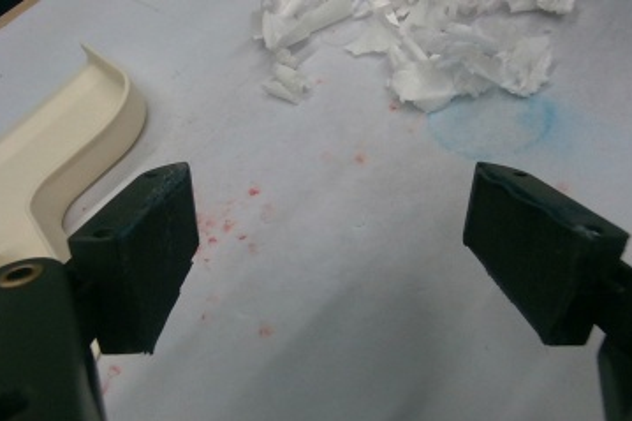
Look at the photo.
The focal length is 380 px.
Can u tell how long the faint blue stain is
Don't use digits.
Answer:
four centimetres
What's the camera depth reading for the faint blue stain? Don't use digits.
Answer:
fifteen centimetres
